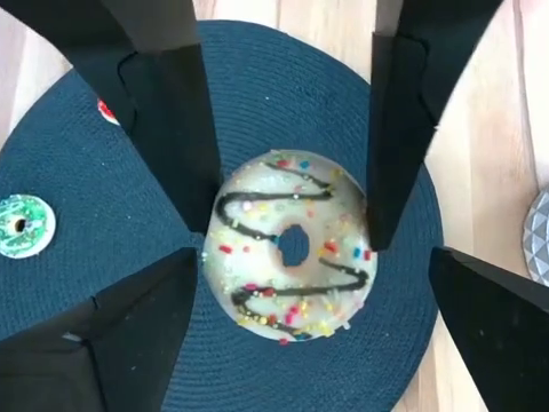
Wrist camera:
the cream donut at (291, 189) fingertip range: 2.9 centimeters
